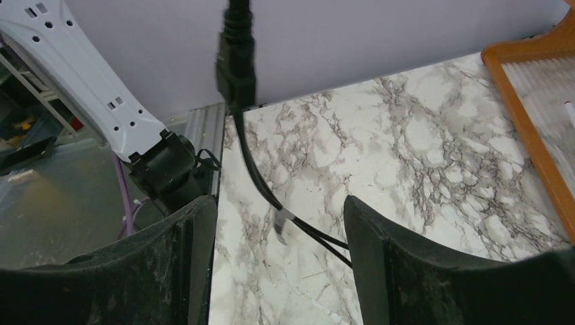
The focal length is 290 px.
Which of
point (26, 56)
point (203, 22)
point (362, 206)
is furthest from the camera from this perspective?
point (203, 22)

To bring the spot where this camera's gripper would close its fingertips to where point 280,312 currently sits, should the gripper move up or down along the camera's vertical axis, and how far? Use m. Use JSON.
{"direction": "down", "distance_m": 0.156}

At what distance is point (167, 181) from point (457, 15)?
64.2 centimetres

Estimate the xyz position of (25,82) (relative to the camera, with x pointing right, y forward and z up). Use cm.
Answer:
(-185.6, 204.8, 57.3)

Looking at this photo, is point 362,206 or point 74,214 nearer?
point 362,206

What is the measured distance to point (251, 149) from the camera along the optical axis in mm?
562

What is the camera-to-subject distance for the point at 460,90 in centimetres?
53.8

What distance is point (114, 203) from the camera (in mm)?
543

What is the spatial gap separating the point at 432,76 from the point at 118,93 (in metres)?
0.552

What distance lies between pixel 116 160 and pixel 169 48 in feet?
1.024

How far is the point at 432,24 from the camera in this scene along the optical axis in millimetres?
610

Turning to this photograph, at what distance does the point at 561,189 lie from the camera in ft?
1.128

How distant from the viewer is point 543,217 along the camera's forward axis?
0.349m

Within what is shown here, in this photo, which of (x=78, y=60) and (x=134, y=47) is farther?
(x=134, y=47)

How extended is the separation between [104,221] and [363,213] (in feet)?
1.784

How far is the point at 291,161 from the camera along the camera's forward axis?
51.3cm

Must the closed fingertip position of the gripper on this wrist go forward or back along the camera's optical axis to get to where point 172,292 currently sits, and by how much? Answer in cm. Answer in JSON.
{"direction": "back", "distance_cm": 5.6}

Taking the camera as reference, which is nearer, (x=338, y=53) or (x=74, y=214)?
(x=74, y=214)

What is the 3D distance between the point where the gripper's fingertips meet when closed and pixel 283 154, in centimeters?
38.3

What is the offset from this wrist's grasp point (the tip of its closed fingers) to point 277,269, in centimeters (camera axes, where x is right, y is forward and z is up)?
(-1.0, 23.4, -11.8)

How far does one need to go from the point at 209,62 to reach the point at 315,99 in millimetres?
239

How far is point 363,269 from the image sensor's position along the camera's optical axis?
107 mm

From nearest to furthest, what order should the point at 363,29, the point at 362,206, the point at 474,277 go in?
1. the point at 474,277
2. the point at 362,206
3. the point at 363,29

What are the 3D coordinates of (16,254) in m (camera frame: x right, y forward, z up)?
(-0.479, 0.512, -0.159)

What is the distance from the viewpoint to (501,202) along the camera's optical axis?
14.71 inches

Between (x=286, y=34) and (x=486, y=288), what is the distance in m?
0.622

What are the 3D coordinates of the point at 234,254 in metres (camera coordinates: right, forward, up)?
(-0.076, 0.413, -0.127)
